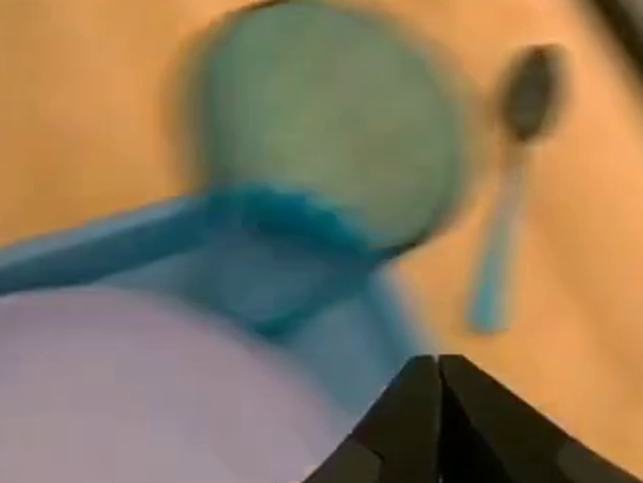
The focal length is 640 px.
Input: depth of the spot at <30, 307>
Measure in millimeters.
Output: 269 mm
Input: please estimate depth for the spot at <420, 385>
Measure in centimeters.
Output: 9 cm
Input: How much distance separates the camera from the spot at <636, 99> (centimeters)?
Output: 46 cm
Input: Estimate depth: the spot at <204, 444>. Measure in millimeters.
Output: 287 mm
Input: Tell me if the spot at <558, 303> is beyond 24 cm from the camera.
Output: Yep
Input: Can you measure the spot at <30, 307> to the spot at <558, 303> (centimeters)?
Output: 28 cm
